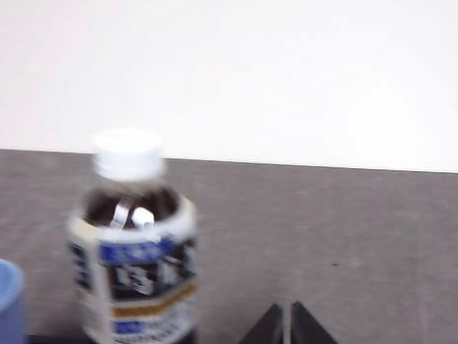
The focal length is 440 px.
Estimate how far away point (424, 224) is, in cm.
57.7
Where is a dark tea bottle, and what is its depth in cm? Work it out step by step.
Location: (131, 228)
Opposite edges: (76, 283), (195, 277)
Size in pixels = √((195 - 76)² + (283 - 277)²) = 119 px
Actual size ≈ 5.8 cm
Depth = focal length × actual size / size in pixels = 440 × 5.8 / 119 = 21.4 cm
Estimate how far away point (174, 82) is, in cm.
67.2
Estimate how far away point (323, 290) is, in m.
0.44
